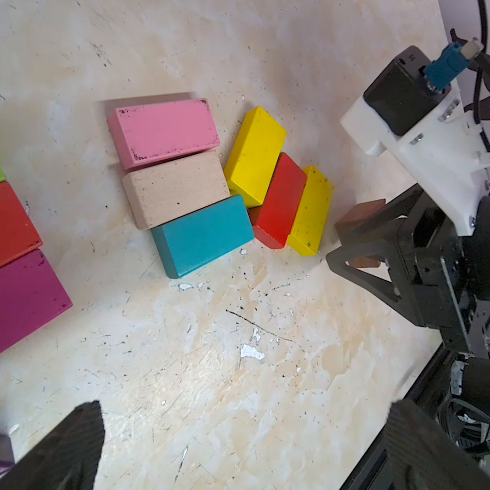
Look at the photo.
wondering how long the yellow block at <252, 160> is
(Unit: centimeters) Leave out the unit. 6.1
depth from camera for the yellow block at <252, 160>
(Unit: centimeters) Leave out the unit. 22.9
